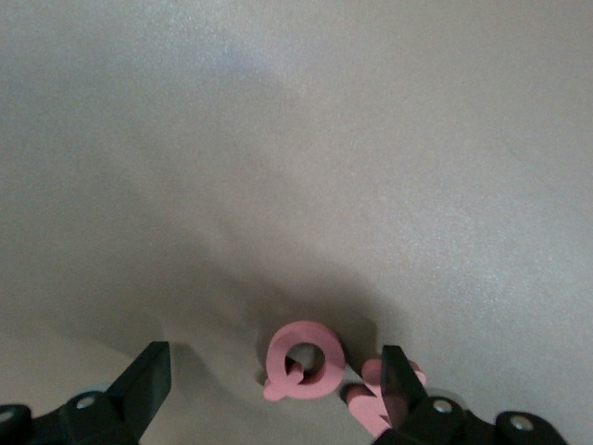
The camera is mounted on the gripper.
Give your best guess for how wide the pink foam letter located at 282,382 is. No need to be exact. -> Approx. 3 cm
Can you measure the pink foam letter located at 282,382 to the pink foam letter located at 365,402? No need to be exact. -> Approx. 4 cm
